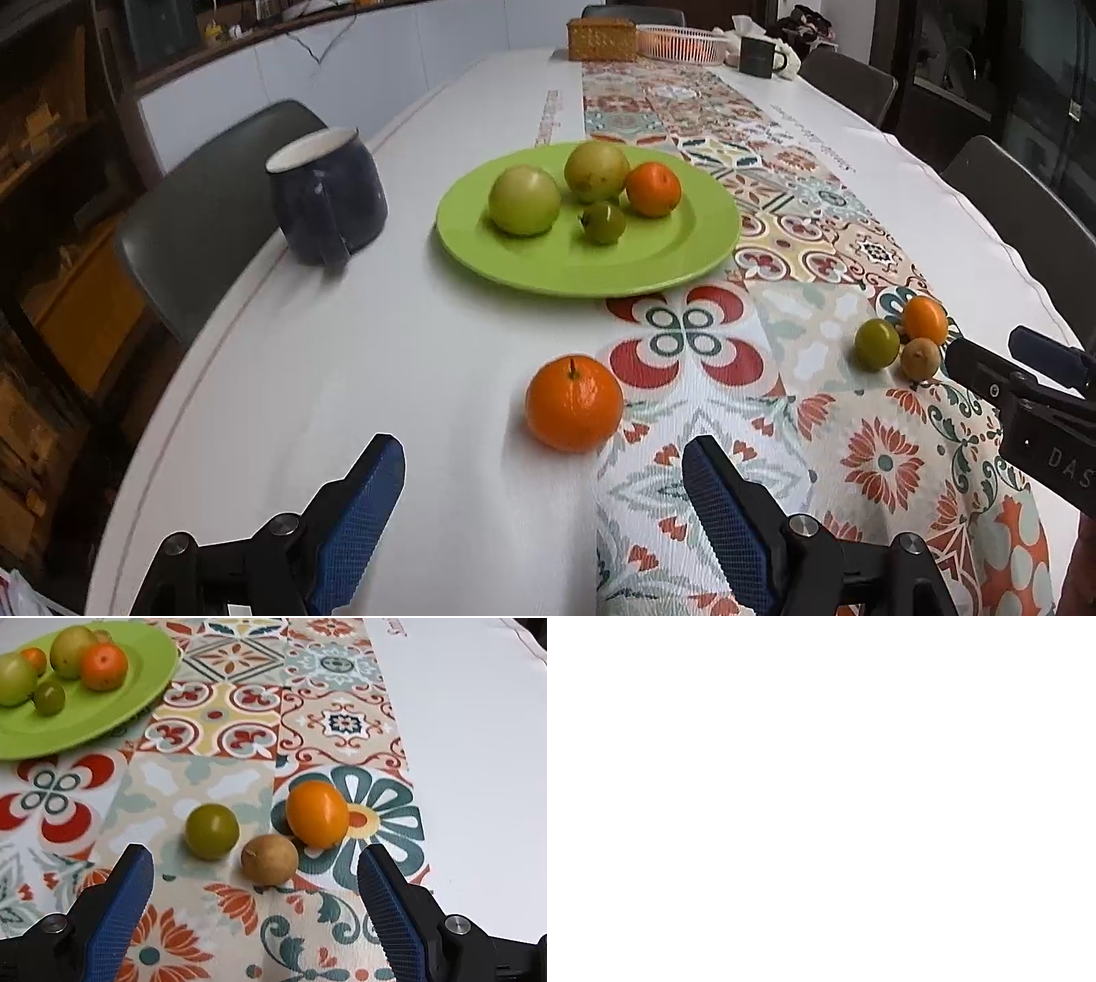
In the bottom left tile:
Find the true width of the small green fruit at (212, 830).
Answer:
About 0.029 m.
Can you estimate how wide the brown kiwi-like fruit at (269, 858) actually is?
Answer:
About 0.028 m.
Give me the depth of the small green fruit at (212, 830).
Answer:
About 0.182 m.
